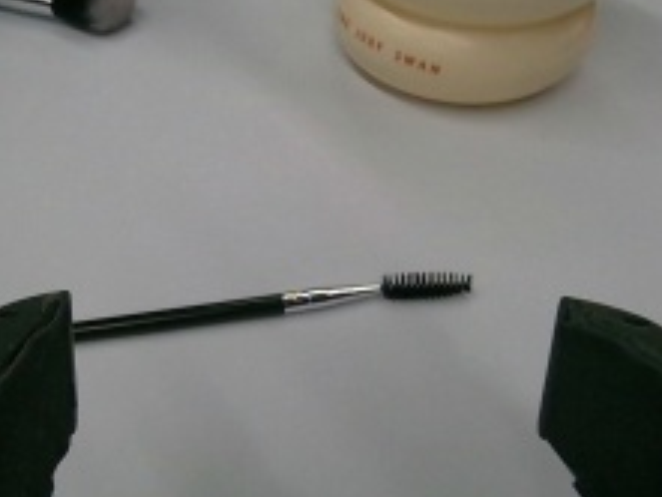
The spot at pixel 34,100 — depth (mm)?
That's 253 mm.
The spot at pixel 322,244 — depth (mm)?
That's 210 mm.
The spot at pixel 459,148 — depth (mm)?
That's 246 mm.
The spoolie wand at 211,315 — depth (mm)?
That's 186 mm.
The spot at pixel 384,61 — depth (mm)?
That's 251 mm.
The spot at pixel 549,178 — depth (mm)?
That's 238 mm.
